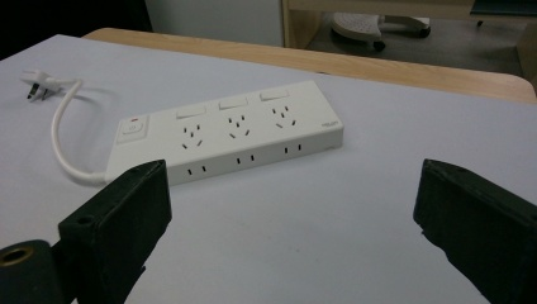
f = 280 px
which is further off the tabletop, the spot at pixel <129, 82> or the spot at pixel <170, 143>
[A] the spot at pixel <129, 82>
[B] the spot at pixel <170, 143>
[B]
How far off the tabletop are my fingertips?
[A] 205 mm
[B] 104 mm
[B]
